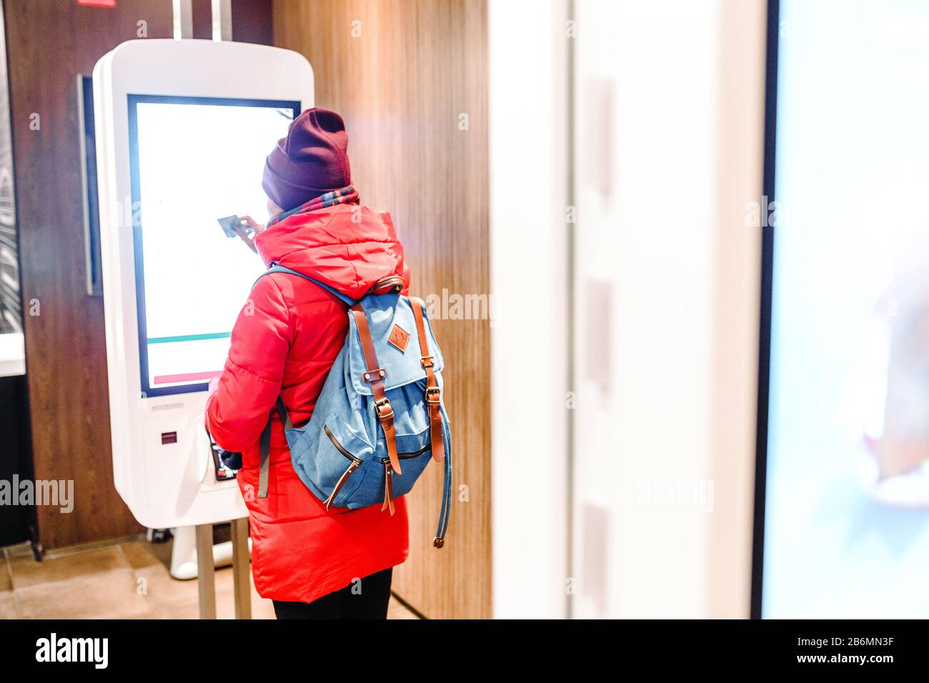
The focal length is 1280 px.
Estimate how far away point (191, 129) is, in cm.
310.5
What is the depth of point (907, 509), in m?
1.426
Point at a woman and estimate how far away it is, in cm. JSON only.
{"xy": [299, 371], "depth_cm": 265.6}
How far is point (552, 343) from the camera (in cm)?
134.7
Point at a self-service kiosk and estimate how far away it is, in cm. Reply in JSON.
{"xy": [182, 251], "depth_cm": 312.5}
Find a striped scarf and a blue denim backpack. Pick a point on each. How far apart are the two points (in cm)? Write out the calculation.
Striped scarf: at (319, 203), depth ≈ 267.0 cm
Blue denim backpack: at (372, 409), depth ≈ 261.4 cm
Gap in the image plane ≈ 44.2 cm
Depth gap = 267.0 - 261.4 = 5.6 cm
Straight-line distance = √(gap in the image plane² + depth gap²) = √(44.2² + 5.6²) = 44.6 cm
